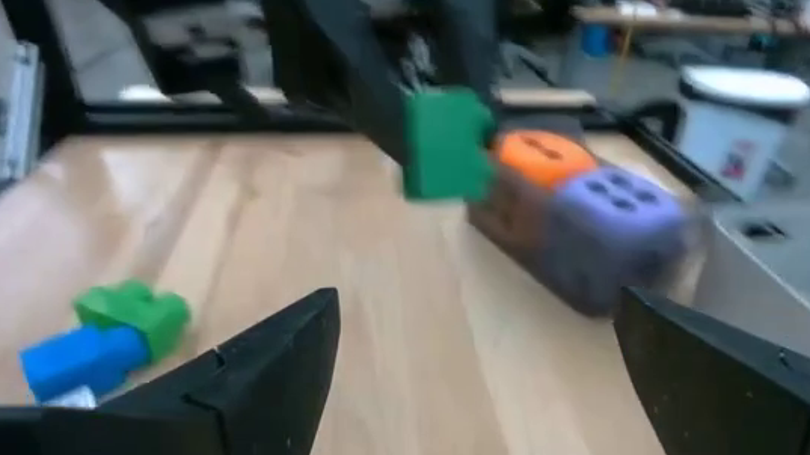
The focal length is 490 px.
Q1. Suppose the picture is shown in a mirror. Does the blue brick at 89,356 then appear on the right?
(A) yes
(B) no
A1. A

Q2. Would 'it's to the right of the orange die at 542,154' be a correct hint for locating the blue brick at 89,356 in this photo?
(A) yes
(B) no
A2. B

Q3. To centre the orange die at 542,154 in view, should the wrist camera pan right or left?
(A) left
(B) right
A3. B

